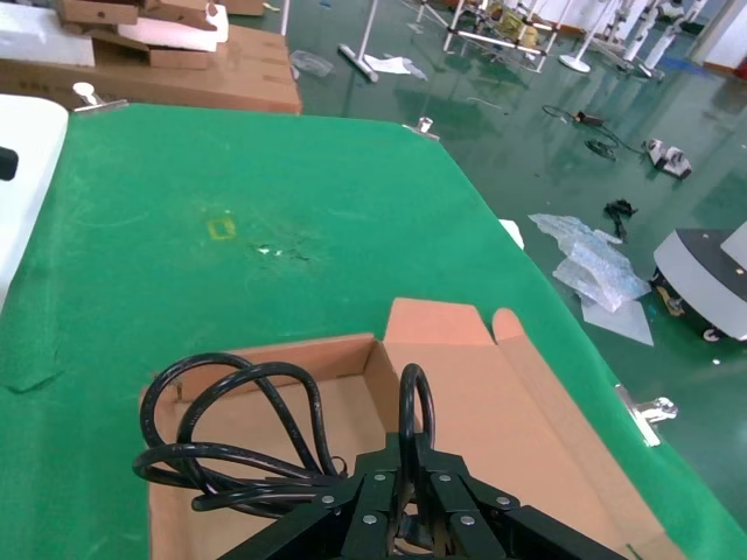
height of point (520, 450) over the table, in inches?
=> about 0.6 inches
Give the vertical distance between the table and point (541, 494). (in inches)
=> about 0.7 inches
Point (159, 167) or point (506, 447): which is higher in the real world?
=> point (506, 447)
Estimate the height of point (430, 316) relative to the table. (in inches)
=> about 1.6 inches
